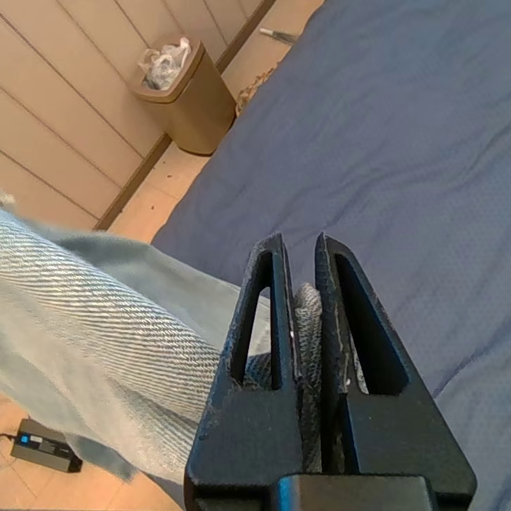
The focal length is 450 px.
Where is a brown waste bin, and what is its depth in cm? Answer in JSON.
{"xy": [191, 108], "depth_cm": 139.8}
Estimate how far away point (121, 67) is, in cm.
137.2
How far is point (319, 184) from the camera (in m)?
0.632
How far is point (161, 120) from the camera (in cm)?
147.8
